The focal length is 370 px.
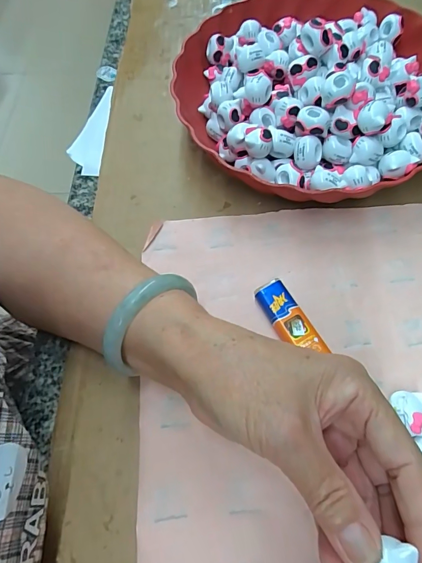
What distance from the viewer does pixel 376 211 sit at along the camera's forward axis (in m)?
0.298

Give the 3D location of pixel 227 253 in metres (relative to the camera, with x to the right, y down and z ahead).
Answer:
(0.013, -0.023, 0.296)

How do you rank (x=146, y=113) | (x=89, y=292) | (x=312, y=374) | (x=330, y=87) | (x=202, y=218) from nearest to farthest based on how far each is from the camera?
(x=312, y=374), (x=89, y=292), (x=330, y=87), (x=202, y=218), (x=146, y=113)

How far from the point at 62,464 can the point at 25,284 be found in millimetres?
116

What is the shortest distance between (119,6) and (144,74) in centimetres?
14.7

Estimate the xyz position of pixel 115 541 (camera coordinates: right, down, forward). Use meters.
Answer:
(-0.054, 0.149, 0.231)

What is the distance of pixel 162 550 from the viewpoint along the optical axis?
8.81 inches

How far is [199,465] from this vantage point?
24.0 centimetres

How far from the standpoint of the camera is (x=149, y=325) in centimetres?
20.2

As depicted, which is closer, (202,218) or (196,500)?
(196,500)

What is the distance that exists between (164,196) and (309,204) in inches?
4.87

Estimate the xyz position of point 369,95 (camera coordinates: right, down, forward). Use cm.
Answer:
(12.1, -14.2, 27.0)

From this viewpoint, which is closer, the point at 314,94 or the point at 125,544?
the point at 125,544

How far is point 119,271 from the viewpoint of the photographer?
0.229 m

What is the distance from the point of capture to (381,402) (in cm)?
16.7

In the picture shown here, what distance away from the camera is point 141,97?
375mm

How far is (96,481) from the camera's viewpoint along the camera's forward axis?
0.801 ft

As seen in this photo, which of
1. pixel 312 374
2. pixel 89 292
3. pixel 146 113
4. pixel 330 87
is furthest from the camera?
pixel 146 113

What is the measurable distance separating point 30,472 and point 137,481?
63mm

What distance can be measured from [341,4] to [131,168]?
265mm

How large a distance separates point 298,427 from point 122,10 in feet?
1.684

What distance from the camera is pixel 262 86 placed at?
0.289 meters

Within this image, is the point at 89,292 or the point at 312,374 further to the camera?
the point at 89,292
